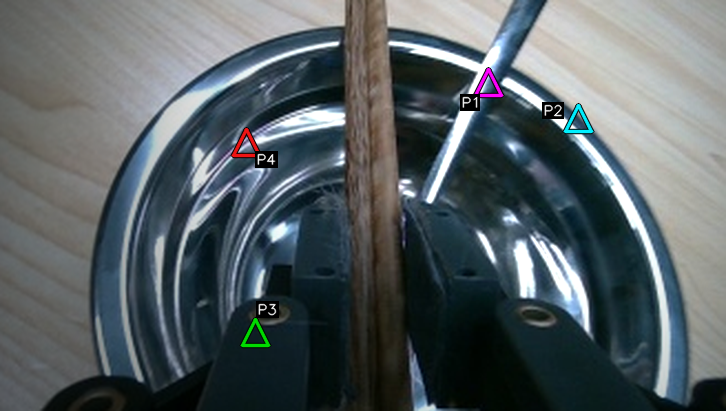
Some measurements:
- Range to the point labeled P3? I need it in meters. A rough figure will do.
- 0.07 metres.
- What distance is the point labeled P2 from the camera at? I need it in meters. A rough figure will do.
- 0.14 metres.
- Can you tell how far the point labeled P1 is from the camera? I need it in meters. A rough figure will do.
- 0.14 metres.
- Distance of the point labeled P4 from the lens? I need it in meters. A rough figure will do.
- 0.13 metres.
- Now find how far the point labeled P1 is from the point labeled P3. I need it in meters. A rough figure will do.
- 0.10 metres.
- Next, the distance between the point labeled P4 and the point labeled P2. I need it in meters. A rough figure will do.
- 0.09 metres.
